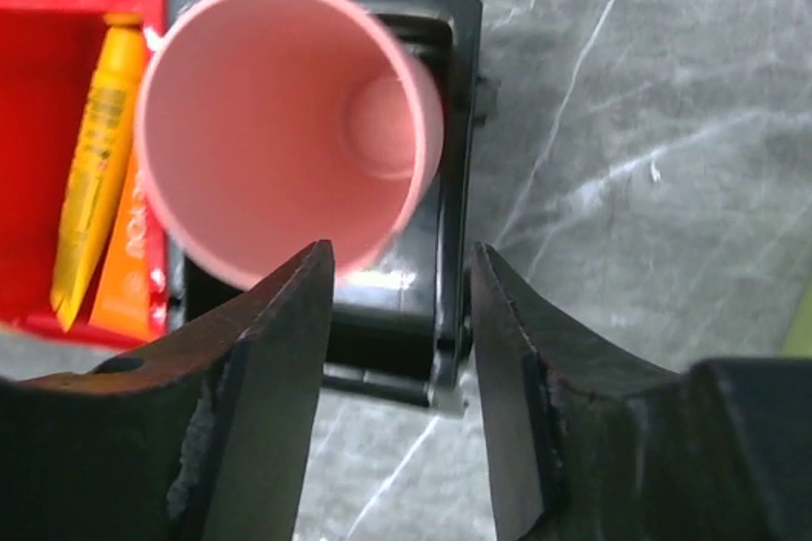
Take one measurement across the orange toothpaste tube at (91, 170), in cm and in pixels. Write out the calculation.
True span ~ 2.7 cm
Edge pixels: (71, 166), (124, 178)
Apparent span = sqrt((124 - 71)**2 + (178 - 166)**2) = 54 px
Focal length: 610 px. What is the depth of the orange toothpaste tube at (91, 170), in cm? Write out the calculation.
Distance from the camera = focal length * true span / apparent span = 610 * 2.7 / 54 = 30.5 cm
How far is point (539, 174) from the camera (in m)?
0.28
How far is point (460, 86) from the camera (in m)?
0.21
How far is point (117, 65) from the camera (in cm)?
28.9
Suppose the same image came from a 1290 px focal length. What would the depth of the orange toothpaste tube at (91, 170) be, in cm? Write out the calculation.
Distance from the camera = focal length * true span / apparent span = 1290 * 2.7 / 54 = 64.5 cm
